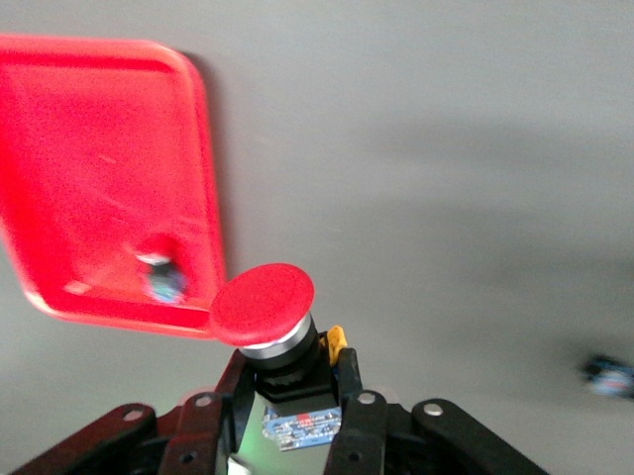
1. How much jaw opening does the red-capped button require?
3.6 cm
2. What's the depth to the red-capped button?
12.6 cm
